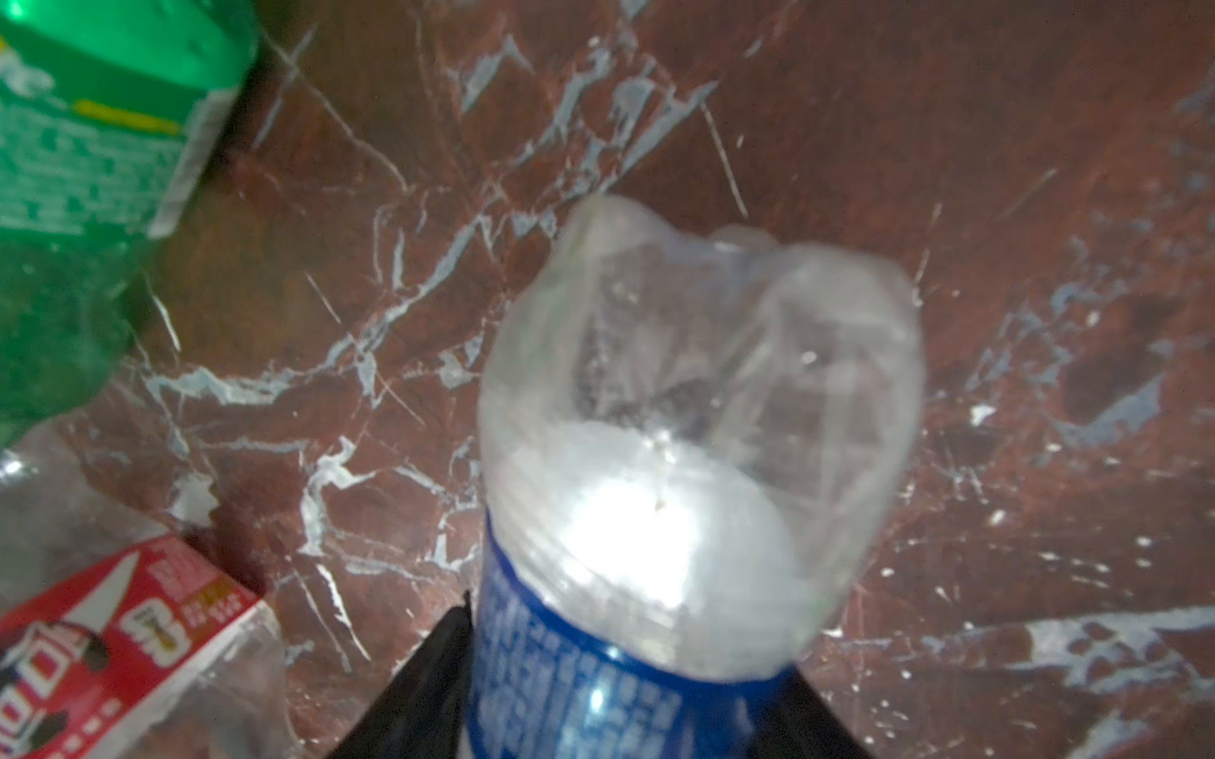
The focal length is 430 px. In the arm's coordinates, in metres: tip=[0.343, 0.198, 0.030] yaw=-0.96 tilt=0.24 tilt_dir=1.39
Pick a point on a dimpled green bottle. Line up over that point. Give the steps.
Dimpled green bottle: at (120, 74)
Going straight down, the gripper lands at: (601, 558)
Error right in the image ≈ -0.064 m
Error up in the image ≈ 0.097 m
Image right, in the arm's axes = (cos(yaw), sin(yaw)) = (cos(-0.96), sin(-0.96)) = (0.574, -0.819)
Image up, in the arm's axes = (-sin(yaw), cos(yaw)) = (0.819, 0.574)
Move = error right * image right + error up * image up = -0.064 * (0.574, -0.819) + 0.097 * (0.819, 0.574) = (0.043, 0.108) m
Goal = tip + move = (0.343, 0.198) + (0.043, 0.108) = (0.386, 0.306) m
Distance to move = sqrt(0.043^2 + 0.108^2) = 0.116 m
Lined up to begin with (within 0.02 m)? 0.116 >= 0.02, so no
